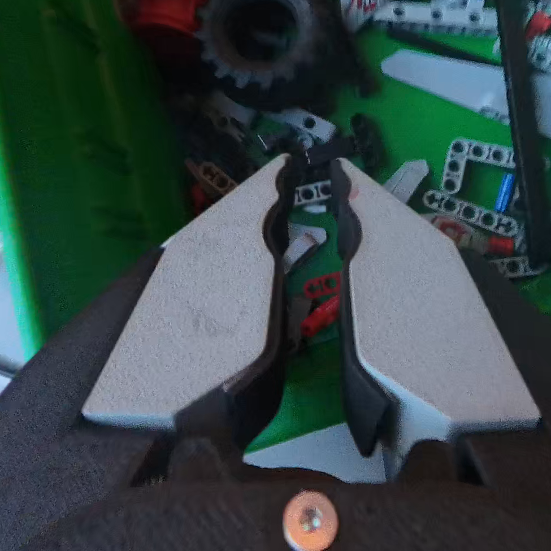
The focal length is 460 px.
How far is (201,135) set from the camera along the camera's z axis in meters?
0.199

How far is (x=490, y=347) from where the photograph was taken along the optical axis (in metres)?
0.074

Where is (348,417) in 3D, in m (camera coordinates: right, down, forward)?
(0.013, 0.023, 0.082)

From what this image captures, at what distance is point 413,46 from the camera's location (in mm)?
181

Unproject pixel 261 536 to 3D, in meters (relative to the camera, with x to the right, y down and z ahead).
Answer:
(-0.001, 0.027, 0.054)

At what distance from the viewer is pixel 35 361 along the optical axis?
3.08 inches

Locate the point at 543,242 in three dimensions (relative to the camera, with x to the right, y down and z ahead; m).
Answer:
(0.102, -0.013, 0.163)

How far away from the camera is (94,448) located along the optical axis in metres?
0.068

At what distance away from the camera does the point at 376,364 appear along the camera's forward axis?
7.3cm

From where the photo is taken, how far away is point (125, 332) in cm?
8.1

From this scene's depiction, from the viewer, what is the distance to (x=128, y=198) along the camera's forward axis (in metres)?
0.154

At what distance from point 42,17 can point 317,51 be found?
0.091 m

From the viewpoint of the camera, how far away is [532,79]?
168mm
